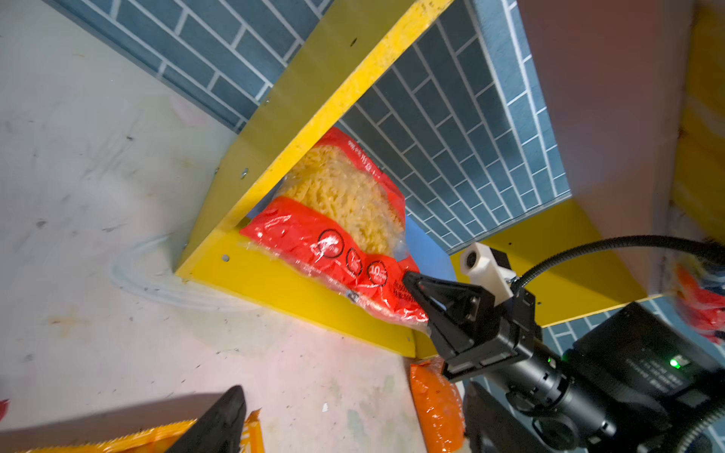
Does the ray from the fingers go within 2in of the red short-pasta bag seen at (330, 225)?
Yes
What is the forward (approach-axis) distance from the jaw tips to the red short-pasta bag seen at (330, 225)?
Approximately 14cm.
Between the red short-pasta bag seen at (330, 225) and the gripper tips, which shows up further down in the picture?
The gripper tips.
